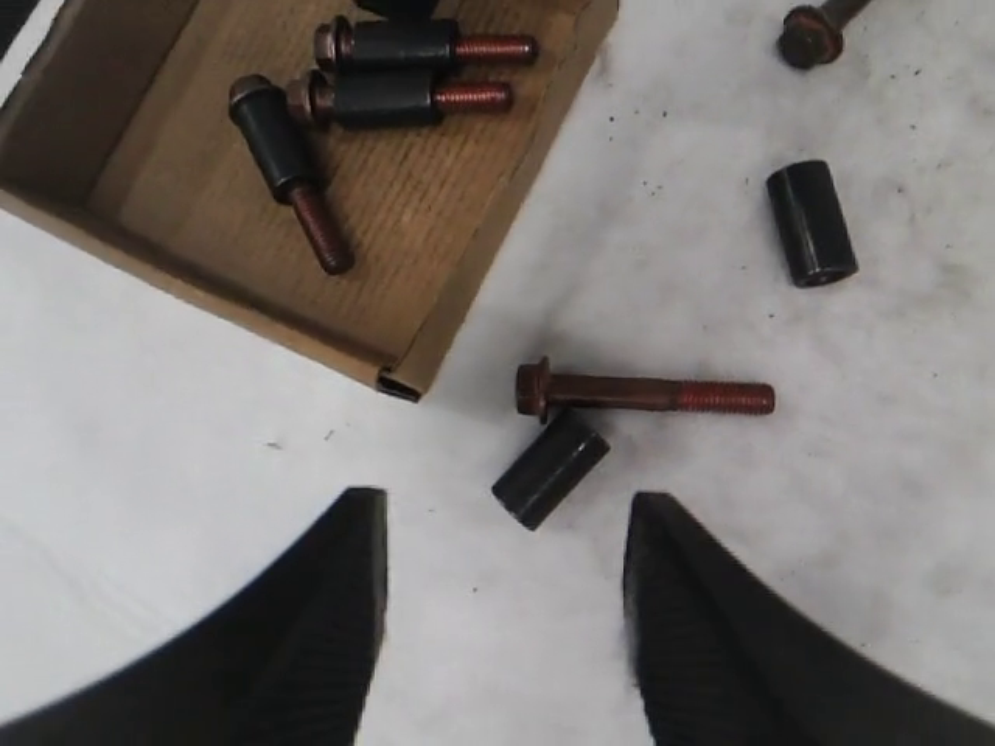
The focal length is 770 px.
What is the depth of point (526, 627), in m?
0.23
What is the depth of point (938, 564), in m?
0.21
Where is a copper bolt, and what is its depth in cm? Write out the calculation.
Pixel: (641, 393)
Opposite edges: (515, 389), (773, 389)
Apparent size = 773 − 515 = 258 px
Actual size ≈ 7.5 cm
Distance = focal length × actual size / apparent size = 770 × 7.5 / 258 = 22.4 cm
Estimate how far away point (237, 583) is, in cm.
24.7
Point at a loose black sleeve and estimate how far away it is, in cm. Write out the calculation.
Pixel: (548, 468)
Opposite edges: (508, 511), (590, 425)
Apparent size = √((590 − 508)² + (511 − 425)²) = 119 px
Actual size ≈ 3.4 cm
Distance = focal length × actual size / apparent size = 770 × 3.4 / 119 = 22.0 cm
